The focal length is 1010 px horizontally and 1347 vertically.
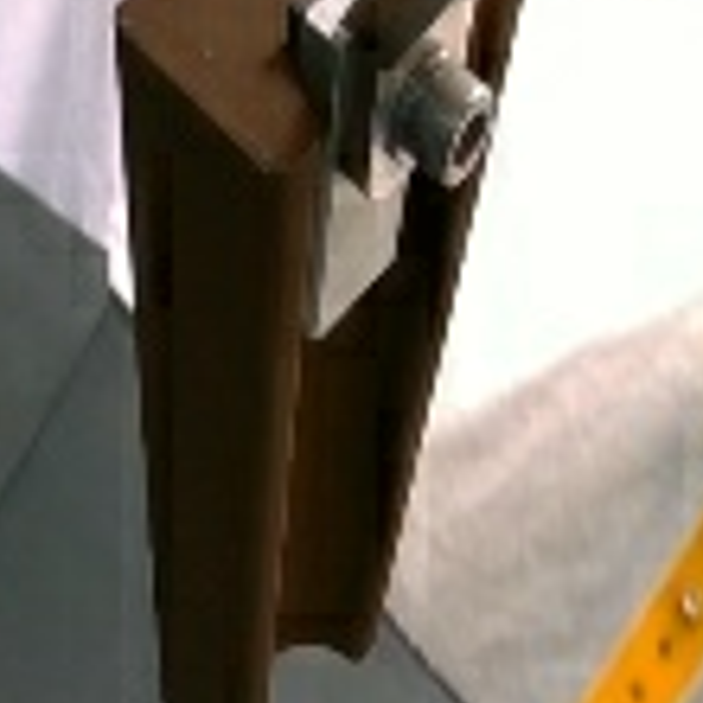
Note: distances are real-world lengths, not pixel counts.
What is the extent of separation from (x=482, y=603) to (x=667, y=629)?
0.318 feet

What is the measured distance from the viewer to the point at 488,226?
58.5 cm

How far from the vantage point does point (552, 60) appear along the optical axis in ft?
1.998

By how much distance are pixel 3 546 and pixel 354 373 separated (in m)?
0.314

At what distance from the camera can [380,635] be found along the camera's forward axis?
458mm

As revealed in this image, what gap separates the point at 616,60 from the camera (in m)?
0.595

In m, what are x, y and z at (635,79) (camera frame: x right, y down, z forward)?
(0.154, -0.112, 0.586)

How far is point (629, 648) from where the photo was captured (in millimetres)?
481

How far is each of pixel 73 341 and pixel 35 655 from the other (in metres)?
0.151

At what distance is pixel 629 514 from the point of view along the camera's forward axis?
20.74 inches

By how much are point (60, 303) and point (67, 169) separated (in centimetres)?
22.7

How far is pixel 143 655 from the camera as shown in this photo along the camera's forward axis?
427 millimetres

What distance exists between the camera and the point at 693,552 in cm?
48.1

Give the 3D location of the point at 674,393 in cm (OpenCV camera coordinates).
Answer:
(15.7, 1.6, 52.2)

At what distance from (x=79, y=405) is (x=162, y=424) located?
36.5cm

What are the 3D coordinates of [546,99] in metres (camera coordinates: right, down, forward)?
(0.109, -0.108, 0.603)

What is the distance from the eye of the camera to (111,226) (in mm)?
687

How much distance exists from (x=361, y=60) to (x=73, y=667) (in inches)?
13.66
